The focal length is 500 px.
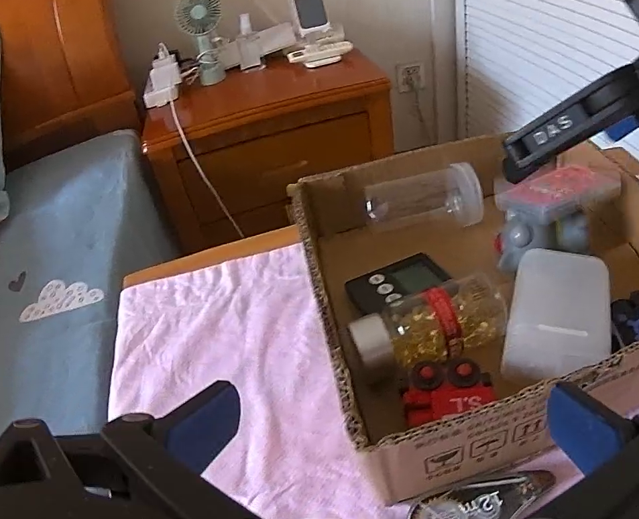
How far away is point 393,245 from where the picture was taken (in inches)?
16.05

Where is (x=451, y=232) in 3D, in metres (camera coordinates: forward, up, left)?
(0.409, 0.023, -0.110)

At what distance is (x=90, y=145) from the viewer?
0.940 m

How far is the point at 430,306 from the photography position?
11.17 inches

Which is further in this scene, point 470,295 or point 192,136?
point 192,136

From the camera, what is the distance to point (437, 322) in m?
0.278

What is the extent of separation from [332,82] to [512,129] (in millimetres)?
502

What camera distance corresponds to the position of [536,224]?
334mm

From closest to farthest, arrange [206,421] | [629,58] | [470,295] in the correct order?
[206,421], [470,295], [629,58]

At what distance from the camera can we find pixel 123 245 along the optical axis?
27.41 inches

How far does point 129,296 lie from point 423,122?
3.886ft

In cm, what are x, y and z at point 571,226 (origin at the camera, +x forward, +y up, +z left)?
(32.7, 2.4, -18.0)

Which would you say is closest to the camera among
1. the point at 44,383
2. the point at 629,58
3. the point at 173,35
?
the point at 44,383

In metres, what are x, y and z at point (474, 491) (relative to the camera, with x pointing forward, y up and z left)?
(0.245, -0.128, -0.082)

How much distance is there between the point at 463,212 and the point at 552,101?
28.26 inches

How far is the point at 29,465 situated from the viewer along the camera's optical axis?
8.3 cm

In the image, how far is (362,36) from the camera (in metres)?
1.227

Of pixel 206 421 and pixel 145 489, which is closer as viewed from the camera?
pixel 145 489

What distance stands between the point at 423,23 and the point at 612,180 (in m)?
1.069

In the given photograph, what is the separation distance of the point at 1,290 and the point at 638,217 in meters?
0.781

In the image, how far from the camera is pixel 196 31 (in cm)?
95.5

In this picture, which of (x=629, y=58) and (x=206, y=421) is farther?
(x=629, y=58)

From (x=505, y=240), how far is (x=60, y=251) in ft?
2.032
